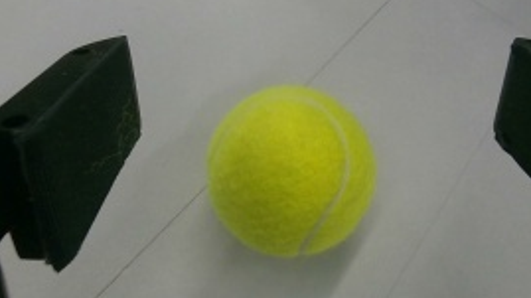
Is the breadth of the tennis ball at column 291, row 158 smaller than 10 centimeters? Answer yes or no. yes
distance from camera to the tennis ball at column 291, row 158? 14.3 centimeters
